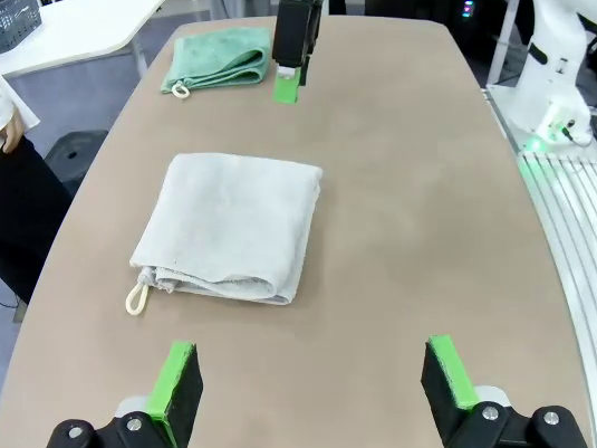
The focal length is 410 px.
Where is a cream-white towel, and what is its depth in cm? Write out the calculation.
Pixel: (229, 226)
Opposite edges: (145, 230), (306, 248)
Apparent span = sqrt((306 - 145)^2 + (248 - 230)^2) = 162 px
True span ≈ 17.4 cm
Depth = focal length * true span / apparent span = 410 * 17.4 / 162 = 44.0 cm
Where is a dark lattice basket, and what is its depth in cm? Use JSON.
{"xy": [6, 20], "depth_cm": 85.6}
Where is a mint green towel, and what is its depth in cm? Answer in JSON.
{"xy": [221, 57], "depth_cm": 64.3}
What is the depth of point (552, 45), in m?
0.596
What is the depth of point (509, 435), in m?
0.088
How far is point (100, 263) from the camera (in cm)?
41.7
